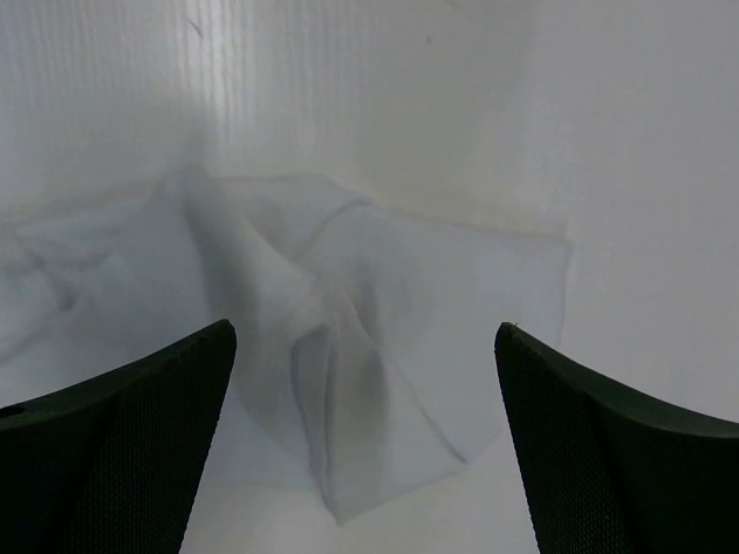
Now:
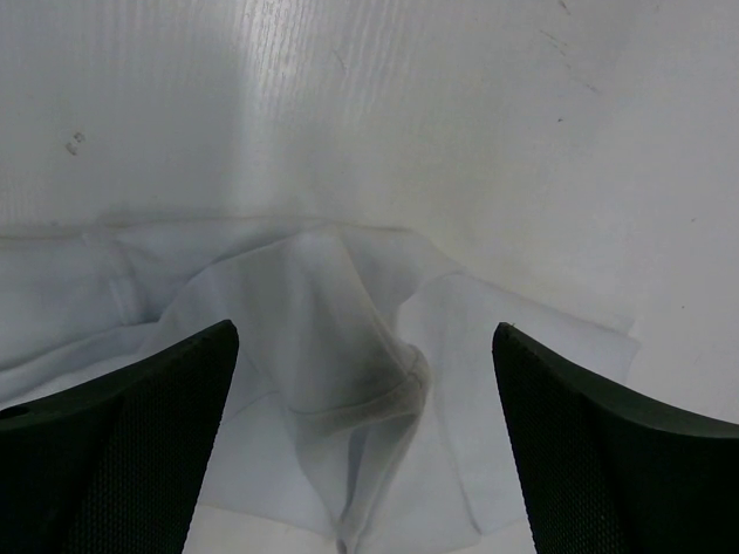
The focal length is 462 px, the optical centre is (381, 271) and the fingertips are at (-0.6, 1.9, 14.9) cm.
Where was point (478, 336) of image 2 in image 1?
[399, 263]
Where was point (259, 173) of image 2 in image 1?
[137, 145]
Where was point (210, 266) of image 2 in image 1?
[116, 245]
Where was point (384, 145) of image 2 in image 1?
[252, 95]
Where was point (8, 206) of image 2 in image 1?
out of view
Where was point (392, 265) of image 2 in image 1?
[293, 207]
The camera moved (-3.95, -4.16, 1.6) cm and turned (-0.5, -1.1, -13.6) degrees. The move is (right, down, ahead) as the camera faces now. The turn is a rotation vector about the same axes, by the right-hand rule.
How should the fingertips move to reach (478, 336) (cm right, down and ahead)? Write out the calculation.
Same point in image 1: (399, 263)
Lens distortion: small
Without the rotation = (399, 263) rotated by (0.5, 1.1, 13.6) degrees = (410, 265)
Shift in y = 265 - 336 = -71 px
Pixels from centre = 265 - 271 = -6 px
Depth = (focal length * move down - pixels from centre * move ahead) / shift = (462 * (-4.16) - (-6) * 1.6) / (-71) = (-1921.92 - (-9.6)) / (-71) = -1912.32 / (-71) = 26.9 cm
Right of the camera = (x - centre x) * depth / focal length = (478 - 381) * 26.9 / 462 = 5.6 cm
Down from the camera = (y - centre y) * depth / focal length = (336 - 271) * 26.9 / 462 = 3.8 cm
Offset = (right, down, depth) - fingertips = (5.6, 3.8, 26.9) - (-0.6, 1.9, 14.9) = (6.2, 1.9, 12.0) cm
Between the fingers? no
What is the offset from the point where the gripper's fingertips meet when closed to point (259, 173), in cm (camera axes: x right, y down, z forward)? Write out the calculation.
Same point in image 1: (137, 145)
Lens distortion: small
Without the rotation = (137, 145) rotated by (0.5, 1.1, 13.6) degrees = (184, 89)
Shift in y = 89 - 173 = -84 px
Pixels from centre = 89 - 271 = -182 px
Depth = (focal length * move down - pixels from centre * move ahead) / shift = (462 * (-4.16) - (-182) * 1.6) / (-84) = (-1921.92 - (-291.2)) / (-84) = -1630.72 / (-84) = 19.4 cm
Right of the camera = (x - centre x) * depth / focal length = (259 - 381) * 19.4 / 462 = -5.1 cm
Down from the camera = (y - centre y) * depth / focal length = (173 - 271) * 19.4 / 462 = -4.1 cm
Offset = (right, down, depth) - fingertips = (-5.1, -4.1, 19.4) - (-0.6, 1.9, 14.9) = (-4.5, -6.0, 4.5) cm
Between the fingers? no
